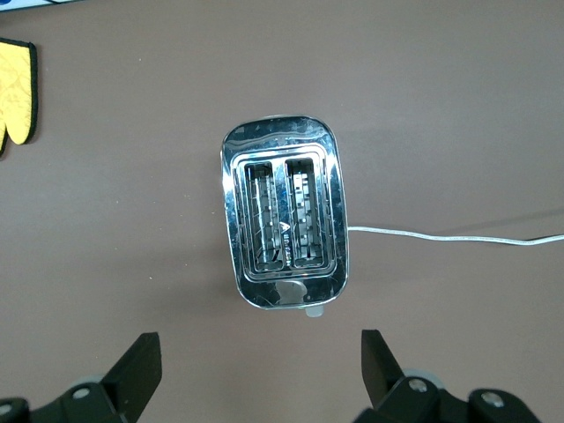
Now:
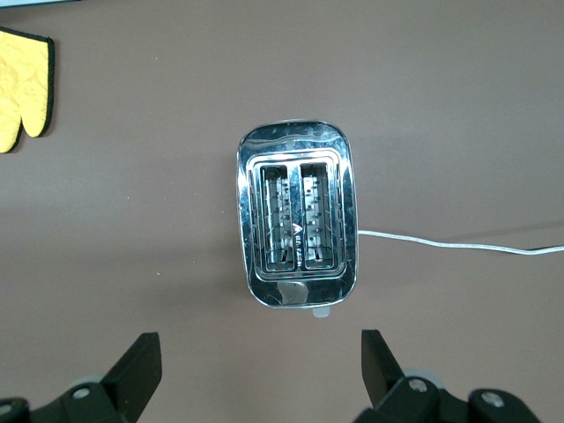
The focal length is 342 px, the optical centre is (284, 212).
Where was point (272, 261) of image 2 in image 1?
[264, 261]
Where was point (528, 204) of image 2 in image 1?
[524, 193]
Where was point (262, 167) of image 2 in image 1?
[246, 166]
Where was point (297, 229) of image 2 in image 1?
[285, 227]
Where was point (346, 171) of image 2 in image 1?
[333, 166]
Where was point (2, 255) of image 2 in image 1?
out of view
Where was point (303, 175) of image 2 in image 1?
[292, 172]
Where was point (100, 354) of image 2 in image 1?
[96, 361]
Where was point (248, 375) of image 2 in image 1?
[245, 378]
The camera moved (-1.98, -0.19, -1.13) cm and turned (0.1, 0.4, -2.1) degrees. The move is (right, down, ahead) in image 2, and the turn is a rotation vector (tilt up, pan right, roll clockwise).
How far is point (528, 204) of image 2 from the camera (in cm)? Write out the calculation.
In image 1: (524, 193)
Lens distortion: small
Corrected for the turn = (524, 193) rotated by (-0.1, -0.4, 2.1) degrees = (521, 202)
Parallax in x = 521 - 528 = -7 px, too small to triangulate
Depth ≈ 60.0 cm
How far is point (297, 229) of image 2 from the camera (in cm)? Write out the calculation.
In image 1: (285, 227)
Lens distortion: small
Corrected for the turn = (285, 227) rotated by (-0.1, -0.4, 2.1) degrees = (282, 228)
Parallax in x = 282 - 297 = -15 px
Pixels from centre = 282 - 284 = -2 px
Depth = (focal length * move right - pixels from centre * move ahead) / parallax = (342 * (-1.98) - (-2) * (-1.13)) / (-15) = (-677.16 - 2.26) / (-15) = -679.42 / (-15) = 45.3 cm
